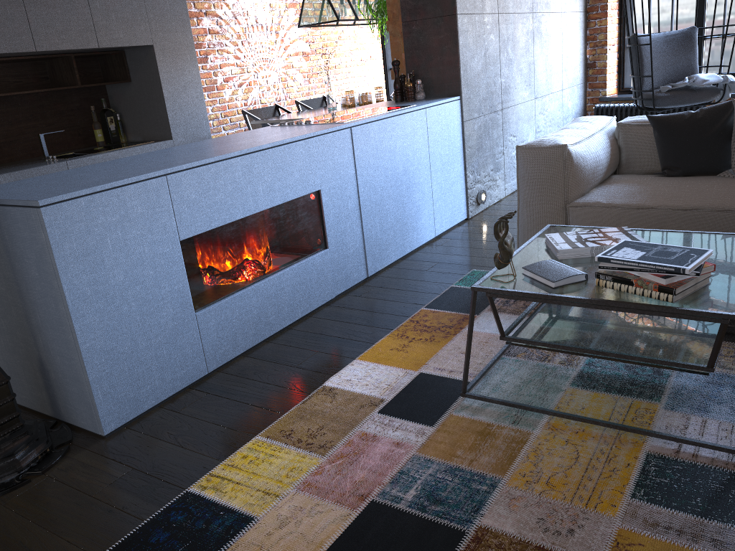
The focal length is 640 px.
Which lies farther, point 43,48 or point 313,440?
point 43,48

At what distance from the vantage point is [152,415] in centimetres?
232

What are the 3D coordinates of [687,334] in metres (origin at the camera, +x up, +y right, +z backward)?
(-0.18, 1.02, -2.03)

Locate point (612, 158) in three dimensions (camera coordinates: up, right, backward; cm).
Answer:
(66, 134, -347)

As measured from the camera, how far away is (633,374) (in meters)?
2.20

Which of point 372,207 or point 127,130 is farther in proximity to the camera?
point 127,130

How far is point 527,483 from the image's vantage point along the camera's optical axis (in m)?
1.72

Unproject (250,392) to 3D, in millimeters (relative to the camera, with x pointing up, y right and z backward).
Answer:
(-427, -440, -2402)

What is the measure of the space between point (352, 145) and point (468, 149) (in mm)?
1361

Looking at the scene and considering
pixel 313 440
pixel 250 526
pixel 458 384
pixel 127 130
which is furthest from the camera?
pixel 127 130

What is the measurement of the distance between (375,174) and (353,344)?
112 cm

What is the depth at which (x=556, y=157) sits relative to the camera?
308 centimetres

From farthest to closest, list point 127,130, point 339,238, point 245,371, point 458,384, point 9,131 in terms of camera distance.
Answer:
point 127,130 > point 9,131 > point 339,238 > point 245,371 > point 458,384

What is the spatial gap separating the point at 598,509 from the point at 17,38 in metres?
4.27

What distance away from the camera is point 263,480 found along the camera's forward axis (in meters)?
1.86

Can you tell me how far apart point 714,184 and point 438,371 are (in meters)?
1.70

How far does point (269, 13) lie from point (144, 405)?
18.5ft

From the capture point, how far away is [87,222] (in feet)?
6.76

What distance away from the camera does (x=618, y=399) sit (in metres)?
2.06

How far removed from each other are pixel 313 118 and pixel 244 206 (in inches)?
49.2

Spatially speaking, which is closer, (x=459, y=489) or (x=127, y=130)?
(x=459, y=489)

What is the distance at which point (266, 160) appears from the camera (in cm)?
273

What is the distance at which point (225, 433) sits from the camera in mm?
2145
